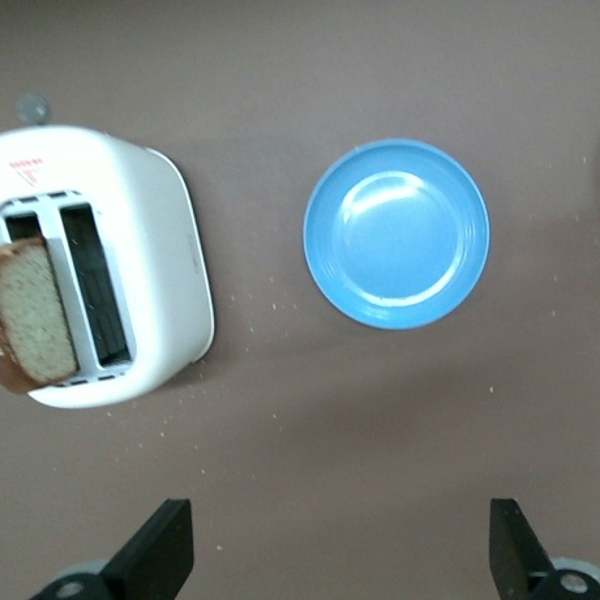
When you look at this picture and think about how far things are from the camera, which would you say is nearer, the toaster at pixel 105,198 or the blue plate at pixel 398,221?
the toaster

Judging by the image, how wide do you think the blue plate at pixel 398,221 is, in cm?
~19.6 cm

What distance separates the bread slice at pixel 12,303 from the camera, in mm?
~339 mm

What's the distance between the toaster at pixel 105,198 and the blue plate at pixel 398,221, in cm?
~28.7 cm

